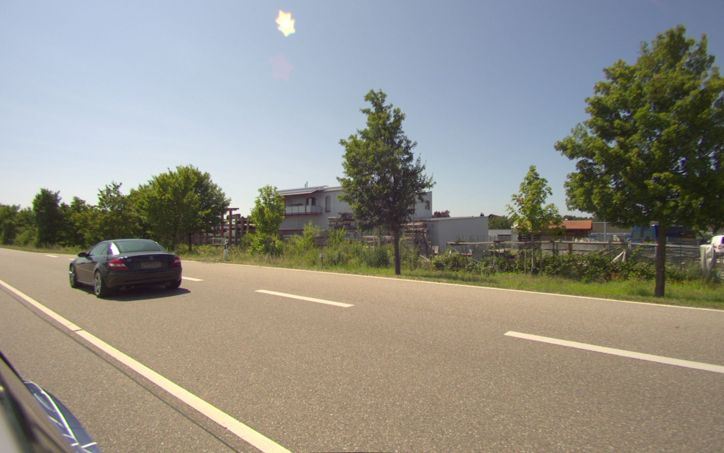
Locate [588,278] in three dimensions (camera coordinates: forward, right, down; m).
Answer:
(16.12, 9.93, 2.23)

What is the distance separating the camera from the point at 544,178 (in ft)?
60.8

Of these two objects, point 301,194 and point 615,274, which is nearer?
point 615,274

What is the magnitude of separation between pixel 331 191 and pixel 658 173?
50765 mm

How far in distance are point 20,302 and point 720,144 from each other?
55.7 ft

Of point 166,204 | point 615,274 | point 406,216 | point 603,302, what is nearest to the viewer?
point 603,302

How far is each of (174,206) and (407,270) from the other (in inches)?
725

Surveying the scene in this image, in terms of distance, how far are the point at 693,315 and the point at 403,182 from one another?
11.6 meters

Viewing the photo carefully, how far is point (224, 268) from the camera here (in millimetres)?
7867

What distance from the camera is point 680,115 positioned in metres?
9.87

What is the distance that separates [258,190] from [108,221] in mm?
17490

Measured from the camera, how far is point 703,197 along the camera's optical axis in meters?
9.24

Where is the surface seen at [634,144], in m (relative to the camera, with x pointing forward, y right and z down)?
(10.31, 7.63, -2.16)

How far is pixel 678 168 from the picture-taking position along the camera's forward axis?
33.1ft

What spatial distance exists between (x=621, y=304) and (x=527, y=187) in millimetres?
12195

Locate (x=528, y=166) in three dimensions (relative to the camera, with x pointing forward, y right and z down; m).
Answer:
(18.70, 8.58, -2.82)

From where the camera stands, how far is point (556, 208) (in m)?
18.4

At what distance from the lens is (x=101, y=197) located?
1387 inches

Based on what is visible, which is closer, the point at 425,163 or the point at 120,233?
the point at 425,163

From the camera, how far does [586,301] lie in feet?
24.4

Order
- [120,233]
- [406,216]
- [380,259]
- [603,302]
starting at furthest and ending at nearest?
[120,233]
[380,259]
[406,216]
[603,302]

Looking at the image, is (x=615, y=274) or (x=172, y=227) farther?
(x=172, y=227)

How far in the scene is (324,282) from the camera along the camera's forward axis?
1082 cm
